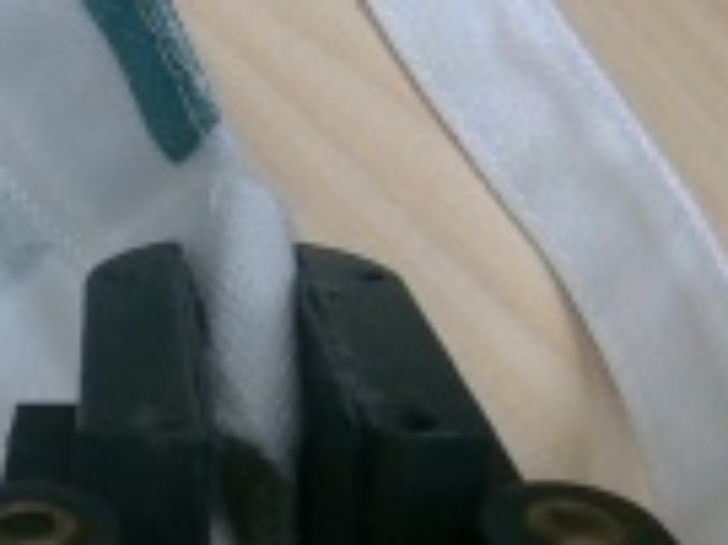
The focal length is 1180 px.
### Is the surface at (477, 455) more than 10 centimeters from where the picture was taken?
No.

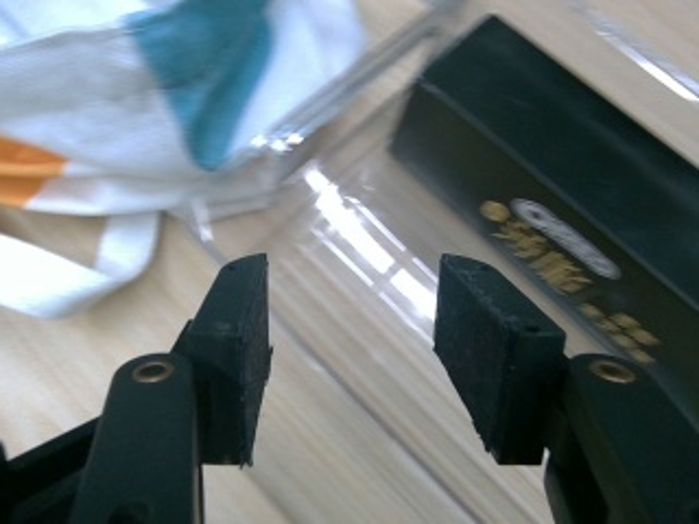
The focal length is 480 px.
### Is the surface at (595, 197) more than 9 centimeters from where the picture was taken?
Yes.

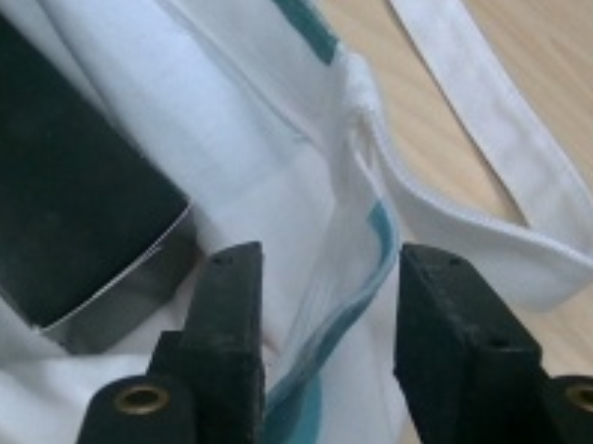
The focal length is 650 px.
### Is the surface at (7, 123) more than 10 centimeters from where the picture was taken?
Yes.

